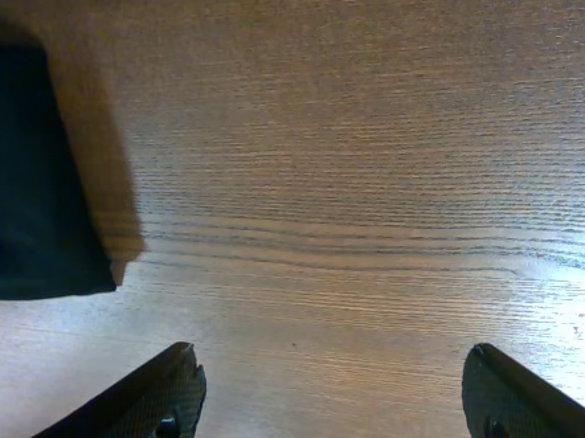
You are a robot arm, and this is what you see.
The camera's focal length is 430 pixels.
What's the distance to the dark fabric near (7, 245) from the camera position, in millimetres? Answer in JSON. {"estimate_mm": 255}
Camera view: the dark fabric left or right of the gripper? Answer in JSON. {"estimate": "left"}
